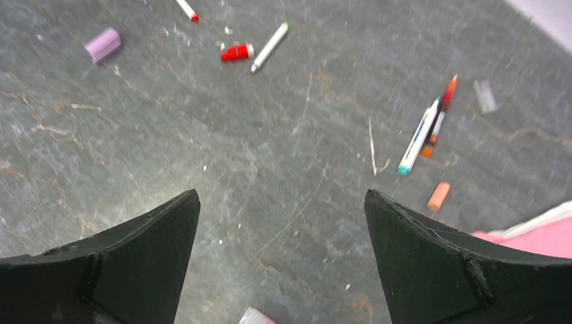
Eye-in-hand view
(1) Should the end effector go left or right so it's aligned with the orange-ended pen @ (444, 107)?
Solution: Right, I think.
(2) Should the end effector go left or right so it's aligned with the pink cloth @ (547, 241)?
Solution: Right, I think.
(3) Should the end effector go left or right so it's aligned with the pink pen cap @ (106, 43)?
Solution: Left, I think.
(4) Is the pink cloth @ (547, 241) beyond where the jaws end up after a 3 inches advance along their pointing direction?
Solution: No
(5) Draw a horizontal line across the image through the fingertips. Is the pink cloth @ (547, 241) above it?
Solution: No.
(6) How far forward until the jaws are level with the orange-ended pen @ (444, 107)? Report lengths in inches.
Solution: 7.4 inches ahead.
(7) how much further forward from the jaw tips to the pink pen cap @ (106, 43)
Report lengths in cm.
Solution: Something like 23.7 centimeters.
